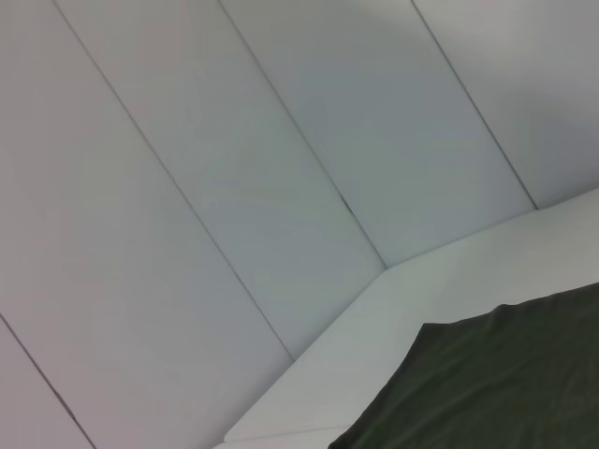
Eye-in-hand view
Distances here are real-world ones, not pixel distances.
How far is it from the spot at pixel (x=117, y=354) over to the spot at pixel (x=370, y=383)? approximately 16 in
Which is further off, the spot at pixel (x=140, y=75) or the spot at pixel (x=334, y=232)? the spot at pixel (x=334, y=232)
What's the range from the camera to the spot at pixel (x=370, y=383)? approximately 31 in
Can you tell how far the spot at pixel (x=117, y=354) is from the camera? approximately 36 in
